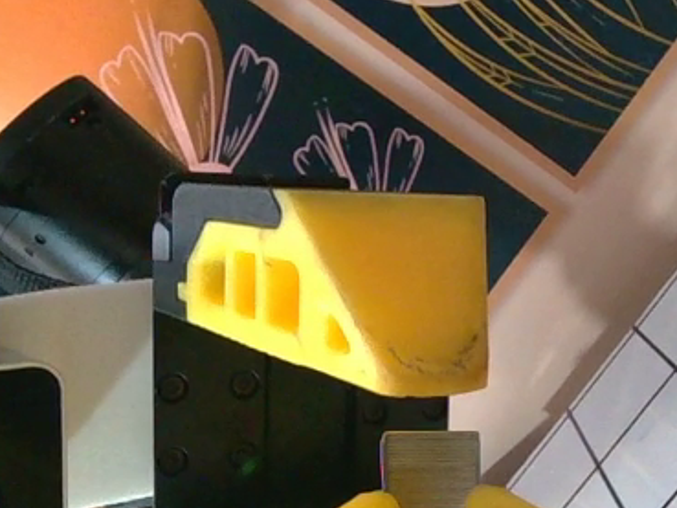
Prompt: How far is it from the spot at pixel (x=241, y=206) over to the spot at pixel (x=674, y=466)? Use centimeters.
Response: 45.5

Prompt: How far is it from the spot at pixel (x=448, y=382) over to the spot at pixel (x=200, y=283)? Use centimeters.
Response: 6.4

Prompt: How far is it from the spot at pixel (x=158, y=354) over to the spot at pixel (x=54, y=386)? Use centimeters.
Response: 2.1

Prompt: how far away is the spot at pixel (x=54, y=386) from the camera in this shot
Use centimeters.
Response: 15.6

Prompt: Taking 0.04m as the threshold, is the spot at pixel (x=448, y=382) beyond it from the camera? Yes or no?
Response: Yes.

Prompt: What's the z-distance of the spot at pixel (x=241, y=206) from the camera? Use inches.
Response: 4.9

